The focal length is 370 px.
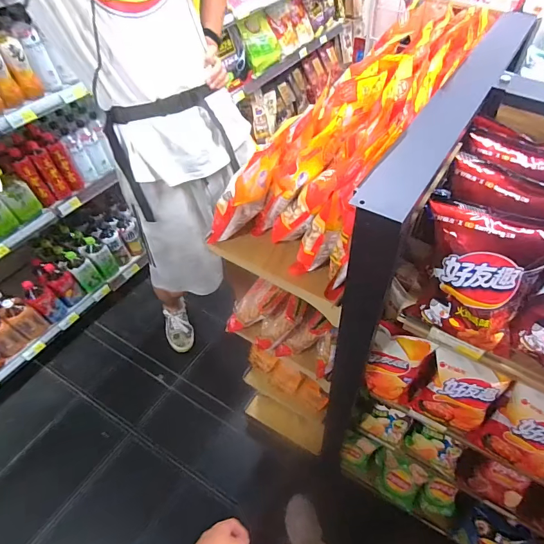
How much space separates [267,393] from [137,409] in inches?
30.25

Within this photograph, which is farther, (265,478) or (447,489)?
(265,478)

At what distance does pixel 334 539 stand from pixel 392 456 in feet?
1.39

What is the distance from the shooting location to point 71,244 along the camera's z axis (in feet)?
6.18

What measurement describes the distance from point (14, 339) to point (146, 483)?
2.633 feet

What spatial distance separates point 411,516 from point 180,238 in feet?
4.07

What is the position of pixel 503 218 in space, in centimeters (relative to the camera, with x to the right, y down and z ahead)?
(29.2, -6.6, 43.4)

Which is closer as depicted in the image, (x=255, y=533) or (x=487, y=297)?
(x=487, y=297)

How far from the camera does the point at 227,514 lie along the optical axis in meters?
1.39

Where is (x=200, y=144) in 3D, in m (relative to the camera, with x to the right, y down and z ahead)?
(-0.173, -0.322, 1.010)

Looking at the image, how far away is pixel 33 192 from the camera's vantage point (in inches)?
61.78

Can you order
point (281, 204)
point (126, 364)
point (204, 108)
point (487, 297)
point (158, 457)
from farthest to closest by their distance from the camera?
point (126, 364) > point (158, 457) > point (204, 108) > point (281, 204) > point (487, 297)

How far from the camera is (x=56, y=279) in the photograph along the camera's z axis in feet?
5.77

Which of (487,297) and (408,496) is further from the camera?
(408,496)

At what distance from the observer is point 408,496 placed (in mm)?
1172

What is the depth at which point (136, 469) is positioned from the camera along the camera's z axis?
153.4cm

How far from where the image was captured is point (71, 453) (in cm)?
181.1

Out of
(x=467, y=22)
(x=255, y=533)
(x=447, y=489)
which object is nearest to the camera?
(x=467, y=22)

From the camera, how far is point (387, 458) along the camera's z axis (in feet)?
3.88

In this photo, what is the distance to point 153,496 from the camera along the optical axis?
148.7cm

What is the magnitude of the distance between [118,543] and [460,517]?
1.24 metres

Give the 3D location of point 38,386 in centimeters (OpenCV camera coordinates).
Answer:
(-104.5, 53.4, 182.5)

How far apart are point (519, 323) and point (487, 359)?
7.2 centimetres
